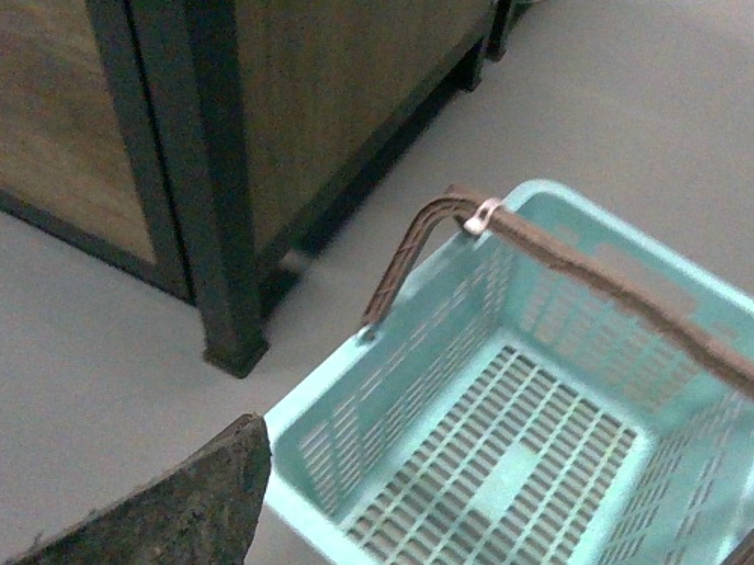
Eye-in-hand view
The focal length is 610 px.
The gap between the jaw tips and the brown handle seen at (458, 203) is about 27.7 cm.
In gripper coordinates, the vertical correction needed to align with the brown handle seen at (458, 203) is 6.3 cm down.
